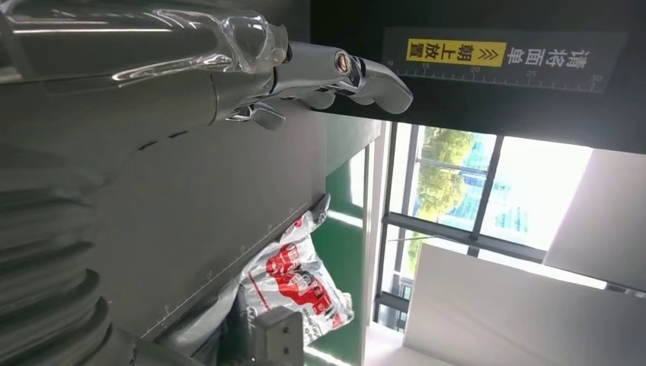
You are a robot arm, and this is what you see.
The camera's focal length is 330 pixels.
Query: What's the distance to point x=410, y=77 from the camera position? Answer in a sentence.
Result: Point x=410, y=77 has a depth from the camera of 35.3 cm.
